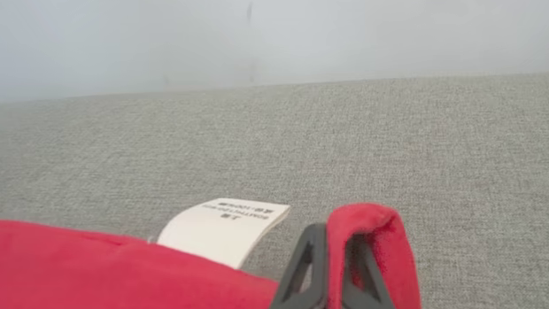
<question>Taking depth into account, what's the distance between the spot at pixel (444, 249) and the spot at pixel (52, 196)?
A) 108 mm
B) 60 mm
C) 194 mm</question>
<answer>C</answer>
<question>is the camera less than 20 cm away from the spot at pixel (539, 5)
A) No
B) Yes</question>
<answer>A</answer>
